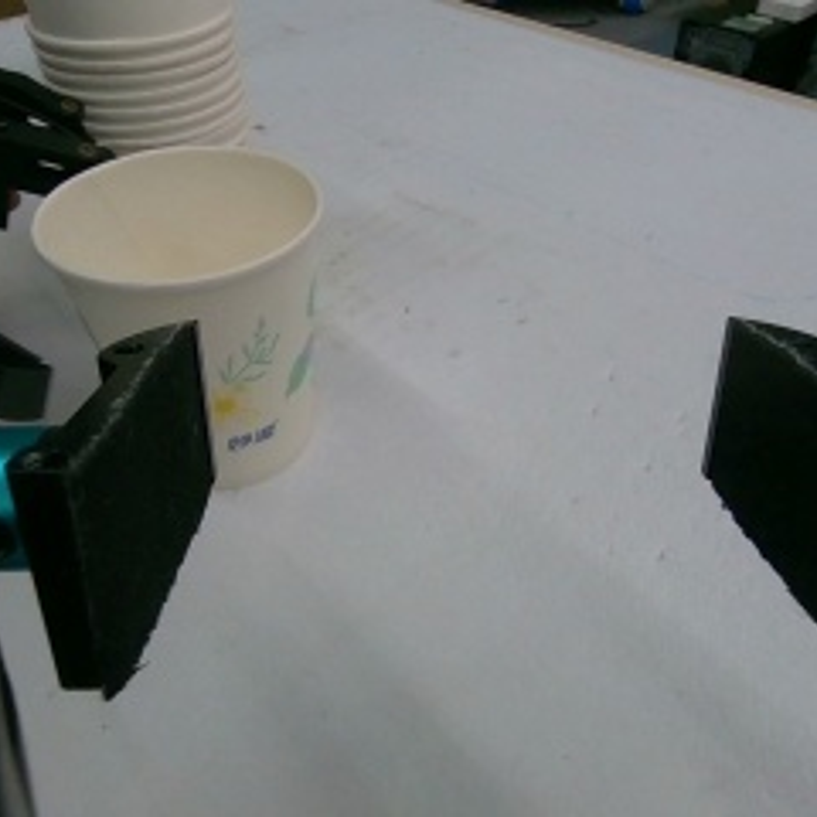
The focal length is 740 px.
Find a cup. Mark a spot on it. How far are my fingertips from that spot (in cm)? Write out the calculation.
Where the fingertips would meet: at (459, 450), depth: about 11.2 cm
Cup: at (175, 229), depth: about 21.6 cm
Ahead = object depth - fingertip depth = 21.6 - 11.2 = 10.4 cm
Right of the fingertips: about -7.5 cm
Down from the fingertips: about -5.9 cm
Distance = sqrt(ahead^2 + right^2 + down^2) = sqrt(10.4^2 + (-7.5)^2 + (-5.9)^2) = 14.1 cm
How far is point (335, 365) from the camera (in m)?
0.265
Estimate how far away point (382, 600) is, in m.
0.195
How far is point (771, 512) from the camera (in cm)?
9.7
